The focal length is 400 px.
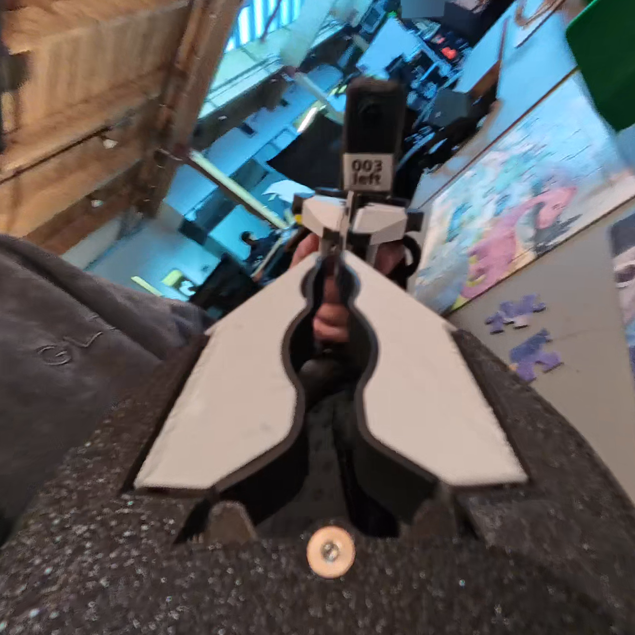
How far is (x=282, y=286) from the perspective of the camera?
11.3cm

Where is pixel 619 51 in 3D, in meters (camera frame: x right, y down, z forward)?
(0.172, -0.151, 0.209)

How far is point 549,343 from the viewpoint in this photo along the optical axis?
0.227 m

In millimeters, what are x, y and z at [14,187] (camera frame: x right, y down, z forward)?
(-3266, -1442, 4449)

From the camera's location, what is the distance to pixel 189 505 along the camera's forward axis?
0.063 metres

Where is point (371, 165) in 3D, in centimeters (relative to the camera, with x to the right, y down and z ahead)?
(4.5, -12.4, 31.2)

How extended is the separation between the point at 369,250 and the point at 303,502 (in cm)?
19.6

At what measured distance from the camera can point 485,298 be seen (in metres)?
0.313

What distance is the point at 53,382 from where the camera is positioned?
30.7 cm

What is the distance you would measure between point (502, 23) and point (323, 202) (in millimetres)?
1434

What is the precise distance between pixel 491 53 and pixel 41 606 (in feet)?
4.399

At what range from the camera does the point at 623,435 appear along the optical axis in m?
0.162

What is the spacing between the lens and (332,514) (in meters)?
0.279

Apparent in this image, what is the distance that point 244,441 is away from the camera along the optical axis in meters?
0.072

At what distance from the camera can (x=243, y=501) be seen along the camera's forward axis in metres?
0.070
